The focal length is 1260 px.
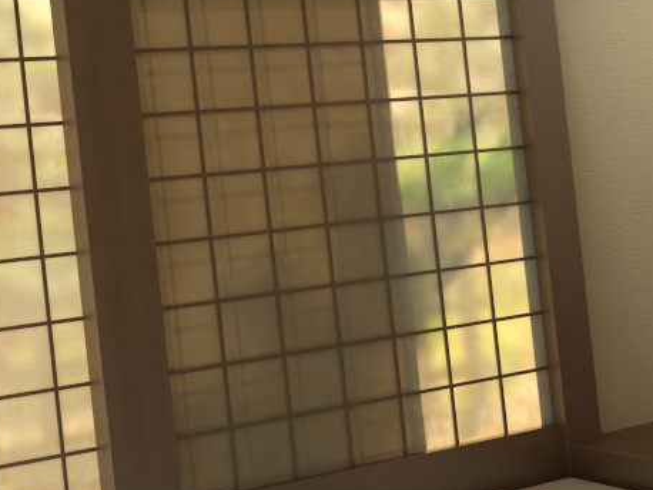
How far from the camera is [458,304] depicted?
5.49 meters

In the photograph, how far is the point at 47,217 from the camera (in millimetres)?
4830

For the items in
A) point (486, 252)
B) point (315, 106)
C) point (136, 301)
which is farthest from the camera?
point (486, 252)

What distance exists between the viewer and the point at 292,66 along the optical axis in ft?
17.0

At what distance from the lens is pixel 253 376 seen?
5063mm

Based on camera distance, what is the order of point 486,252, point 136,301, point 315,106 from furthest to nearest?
point 486,252 > point 315,106 > point 136,301

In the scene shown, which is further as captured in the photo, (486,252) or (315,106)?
(486,252)

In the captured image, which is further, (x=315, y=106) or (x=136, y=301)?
(x=315, y=106)

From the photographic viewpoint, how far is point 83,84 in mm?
4690

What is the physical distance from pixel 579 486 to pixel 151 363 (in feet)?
6.29

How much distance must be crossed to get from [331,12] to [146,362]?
1645 mm

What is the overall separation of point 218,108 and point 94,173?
1.95 ft

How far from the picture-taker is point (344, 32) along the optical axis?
208 inches

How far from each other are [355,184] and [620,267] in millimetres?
1426

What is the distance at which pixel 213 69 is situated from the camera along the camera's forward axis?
16.5 feet

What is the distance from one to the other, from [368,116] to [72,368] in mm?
1589

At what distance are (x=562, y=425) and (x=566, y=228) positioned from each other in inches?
34.5

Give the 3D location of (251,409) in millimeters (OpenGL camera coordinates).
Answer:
(-294, -650, -5055)

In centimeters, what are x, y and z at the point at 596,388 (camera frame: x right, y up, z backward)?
(124, -66, -578)

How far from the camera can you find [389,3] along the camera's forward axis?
537 cm

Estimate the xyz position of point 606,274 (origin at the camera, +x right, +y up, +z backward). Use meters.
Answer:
(1.30, -0.14, -5.82)

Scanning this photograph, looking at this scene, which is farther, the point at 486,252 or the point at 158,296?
the point at 486,252

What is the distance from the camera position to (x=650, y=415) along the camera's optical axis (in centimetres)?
592
